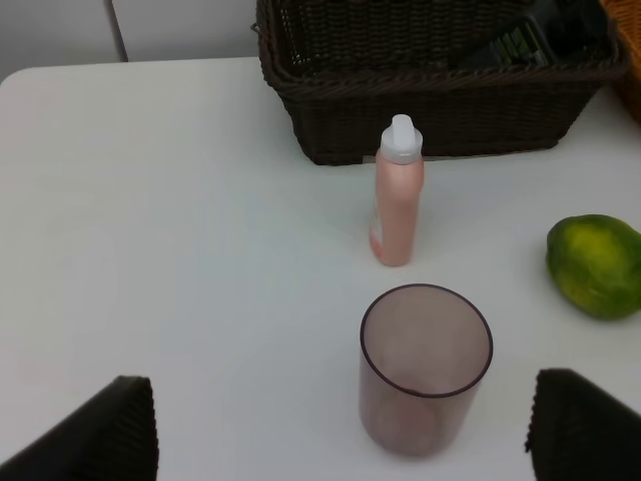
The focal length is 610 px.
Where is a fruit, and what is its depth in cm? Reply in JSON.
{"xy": [593, 260], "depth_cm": 41.2}
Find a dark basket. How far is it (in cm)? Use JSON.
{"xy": [351, 64], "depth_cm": 62.4}
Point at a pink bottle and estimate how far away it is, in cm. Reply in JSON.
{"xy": [399, 159], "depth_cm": 40.7}
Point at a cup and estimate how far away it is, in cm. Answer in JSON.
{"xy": [426, 340], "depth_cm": 37.0}
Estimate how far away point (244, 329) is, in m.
0.434
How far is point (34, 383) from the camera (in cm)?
40.5
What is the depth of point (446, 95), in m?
0.477
